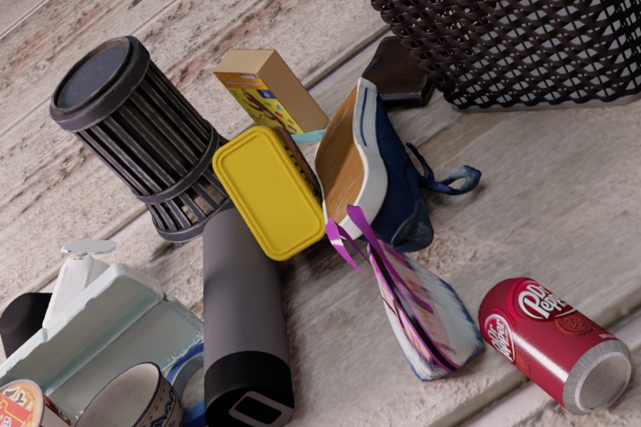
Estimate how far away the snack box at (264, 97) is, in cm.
105.3
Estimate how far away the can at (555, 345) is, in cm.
64.1
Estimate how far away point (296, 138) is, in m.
0.973
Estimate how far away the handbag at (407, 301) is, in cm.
69.9
